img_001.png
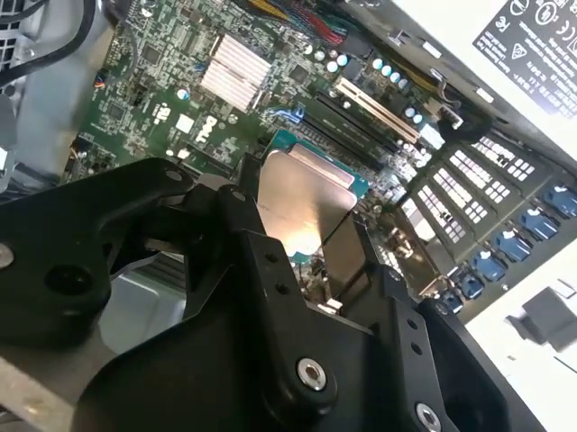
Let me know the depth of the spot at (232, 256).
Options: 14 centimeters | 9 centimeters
9 centimeters
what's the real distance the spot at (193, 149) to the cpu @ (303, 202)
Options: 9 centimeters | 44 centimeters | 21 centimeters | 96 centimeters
21 centimeters
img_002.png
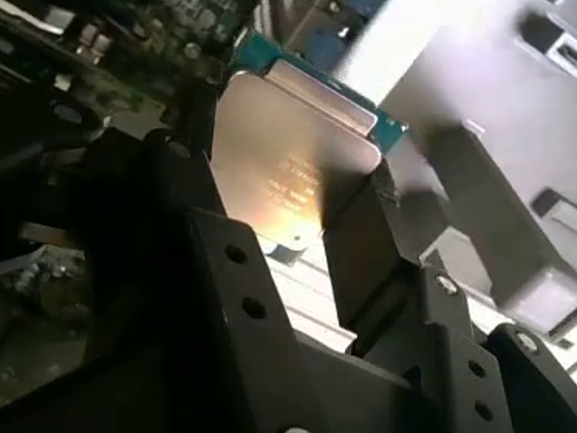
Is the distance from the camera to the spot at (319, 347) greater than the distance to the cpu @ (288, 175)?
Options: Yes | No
No
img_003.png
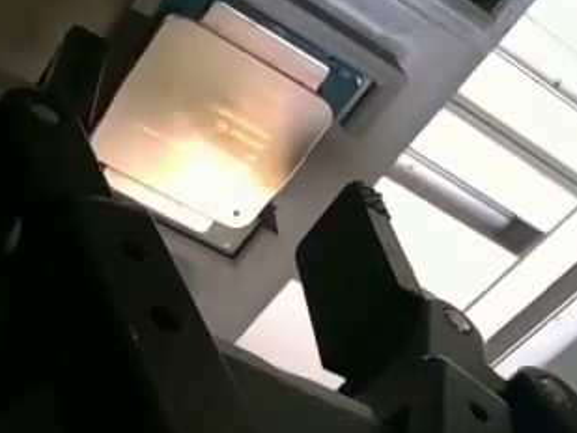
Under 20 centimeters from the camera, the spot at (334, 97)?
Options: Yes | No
Yes
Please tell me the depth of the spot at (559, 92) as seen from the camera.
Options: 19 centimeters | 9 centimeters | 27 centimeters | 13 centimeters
19 centimeters
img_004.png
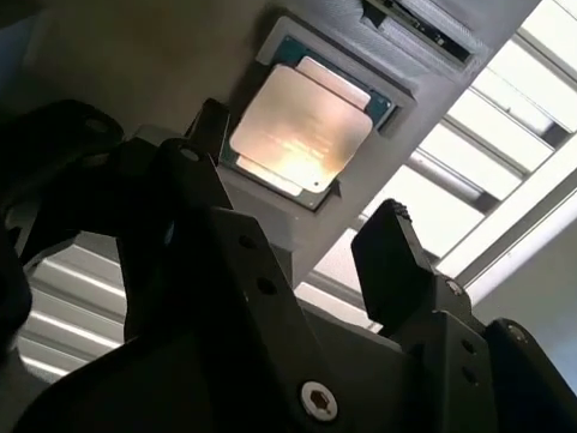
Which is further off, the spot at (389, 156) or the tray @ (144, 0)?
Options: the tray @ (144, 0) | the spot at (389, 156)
the spot at (389, 156)
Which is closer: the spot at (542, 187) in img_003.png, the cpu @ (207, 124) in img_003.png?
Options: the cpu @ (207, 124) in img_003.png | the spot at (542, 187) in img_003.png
the cpu @ (207, 124) in img_003.png
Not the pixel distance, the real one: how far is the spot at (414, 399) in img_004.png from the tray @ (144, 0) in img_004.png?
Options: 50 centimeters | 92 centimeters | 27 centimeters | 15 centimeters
15 centimeters
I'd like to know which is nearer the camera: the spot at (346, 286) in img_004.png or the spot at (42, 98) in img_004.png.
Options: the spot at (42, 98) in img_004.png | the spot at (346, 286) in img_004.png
the spot at (42, 98) in img_004.png
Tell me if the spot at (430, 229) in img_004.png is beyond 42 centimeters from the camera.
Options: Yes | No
No
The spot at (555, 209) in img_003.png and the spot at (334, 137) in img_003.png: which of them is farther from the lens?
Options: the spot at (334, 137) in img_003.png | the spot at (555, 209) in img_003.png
the spot at (555, 209) in img_003.png
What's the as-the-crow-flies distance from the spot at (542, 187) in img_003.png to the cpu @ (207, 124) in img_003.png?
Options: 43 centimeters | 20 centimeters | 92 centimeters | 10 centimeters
10 centimeters
